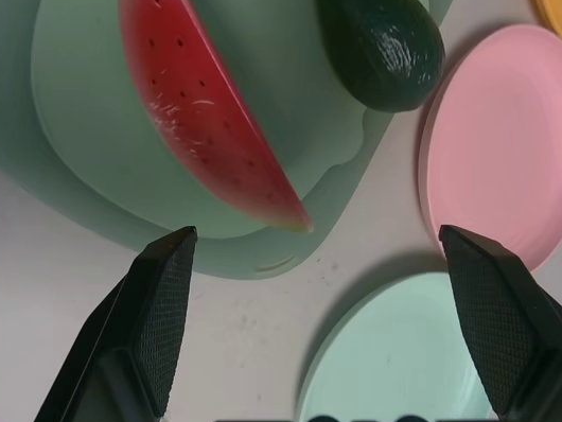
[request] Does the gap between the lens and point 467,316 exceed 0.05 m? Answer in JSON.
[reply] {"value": true}
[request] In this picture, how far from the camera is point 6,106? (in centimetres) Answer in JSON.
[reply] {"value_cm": 19.3}
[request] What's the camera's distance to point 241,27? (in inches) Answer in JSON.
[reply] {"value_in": 9.1}
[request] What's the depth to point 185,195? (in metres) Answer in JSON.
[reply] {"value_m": 0.232}
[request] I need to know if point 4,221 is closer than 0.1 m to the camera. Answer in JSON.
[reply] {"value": false}
